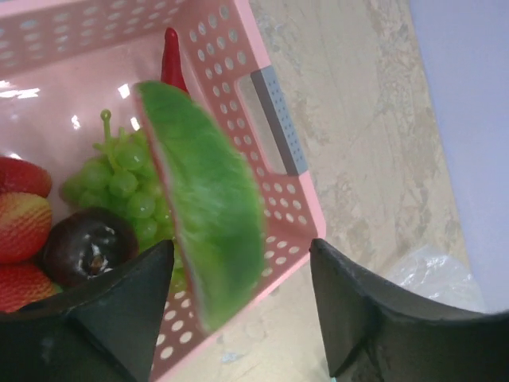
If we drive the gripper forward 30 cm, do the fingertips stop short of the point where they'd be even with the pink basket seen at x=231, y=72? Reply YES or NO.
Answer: NO
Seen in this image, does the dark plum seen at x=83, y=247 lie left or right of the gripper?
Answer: left
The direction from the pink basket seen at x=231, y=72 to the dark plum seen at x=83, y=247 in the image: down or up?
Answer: down
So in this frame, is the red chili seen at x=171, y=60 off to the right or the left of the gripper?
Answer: left
